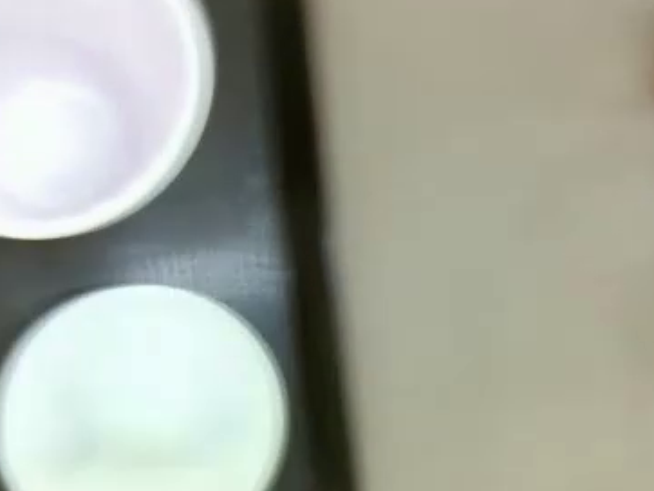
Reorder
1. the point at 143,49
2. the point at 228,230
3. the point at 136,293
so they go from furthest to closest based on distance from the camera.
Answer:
the point at 228,230 > the point at 136,293 > the point at 143,49

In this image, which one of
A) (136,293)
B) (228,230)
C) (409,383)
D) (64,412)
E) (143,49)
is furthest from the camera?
(409,383)

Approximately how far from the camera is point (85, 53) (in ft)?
0.84

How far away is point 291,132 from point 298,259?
62 millimetres

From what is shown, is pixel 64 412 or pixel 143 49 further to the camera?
pixel 64 412

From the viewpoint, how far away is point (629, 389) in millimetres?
402

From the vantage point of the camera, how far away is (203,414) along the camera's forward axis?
28.9cm

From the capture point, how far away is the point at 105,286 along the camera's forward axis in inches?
11.35

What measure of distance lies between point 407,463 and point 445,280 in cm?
10.2

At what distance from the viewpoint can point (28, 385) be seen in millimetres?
236

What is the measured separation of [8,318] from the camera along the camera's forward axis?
0.27 meters

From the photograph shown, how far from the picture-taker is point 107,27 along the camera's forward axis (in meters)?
0.23

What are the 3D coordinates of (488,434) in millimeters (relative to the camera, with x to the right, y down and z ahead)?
(94, 109, 362)

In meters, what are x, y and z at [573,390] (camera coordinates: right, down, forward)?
(0.155, 0.090, 0.384)

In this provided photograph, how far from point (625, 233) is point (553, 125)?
90mm

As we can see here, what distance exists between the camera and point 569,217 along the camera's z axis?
38.3 centimetres

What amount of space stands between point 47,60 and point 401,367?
231mm

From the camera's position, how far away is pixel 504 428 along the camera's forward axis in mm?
366

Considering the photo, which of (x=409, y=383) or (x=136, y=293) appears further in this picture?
(x=409, y=383)

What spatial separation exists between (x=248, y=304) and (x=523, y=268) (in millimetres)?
163

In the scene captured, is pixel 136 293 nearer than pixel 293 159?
Yes

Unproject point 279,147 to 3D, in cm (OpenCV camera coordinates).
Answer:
(-2.4, -4.8, 31.8)

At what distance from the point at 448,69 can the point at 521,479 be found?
247 mm
